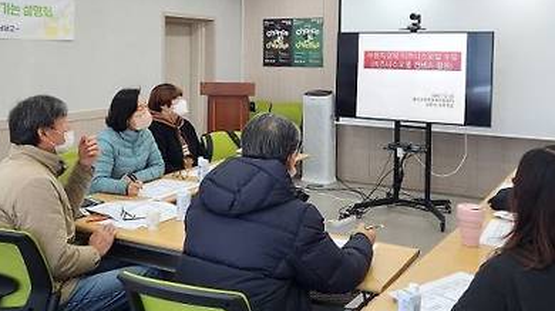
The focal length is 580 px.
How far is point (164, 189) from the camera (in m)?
3.225
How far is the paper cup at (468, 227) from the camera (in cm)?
234.6
